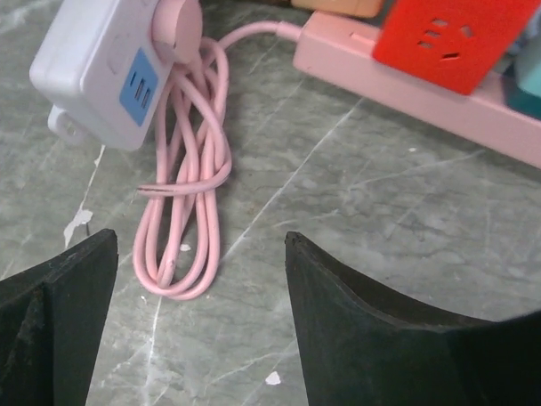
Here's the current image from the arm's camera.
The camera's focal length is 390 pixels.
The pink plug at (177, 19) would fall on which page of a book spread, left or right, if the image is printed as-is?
left
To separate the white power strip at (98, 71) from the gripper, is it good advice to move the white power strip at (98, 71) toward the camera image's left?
yes
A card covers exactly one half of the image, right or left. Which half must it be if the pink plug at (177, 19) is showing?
right
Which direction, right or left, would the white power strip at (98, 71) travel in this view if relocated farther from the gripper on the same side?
left
